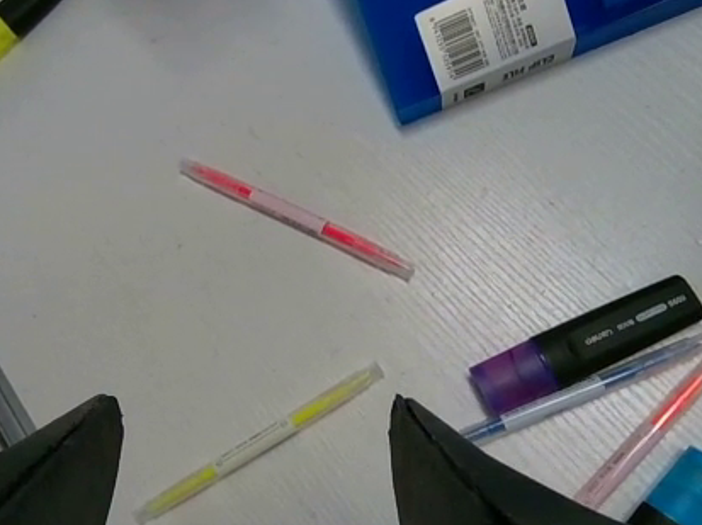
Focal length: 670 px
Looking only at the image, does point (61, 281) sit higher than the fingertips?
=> yes
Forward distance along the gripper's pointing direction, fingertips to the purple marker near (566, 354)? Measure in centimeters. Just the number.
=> 10.6
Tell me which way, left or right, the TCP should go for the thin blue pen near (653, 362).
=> right
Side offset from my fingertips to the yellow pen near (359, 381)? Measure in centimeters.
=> right: 4.5
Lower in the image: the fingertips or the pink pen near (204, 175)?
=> the fingertips
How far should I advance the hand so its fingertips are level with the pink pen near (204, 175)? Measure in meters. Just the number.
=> 0.242
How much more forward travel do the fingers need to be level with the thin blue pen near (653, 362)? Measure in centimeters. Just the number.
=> 10.3
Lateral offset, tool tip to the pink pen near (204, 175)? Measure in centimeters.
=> left: 4.1
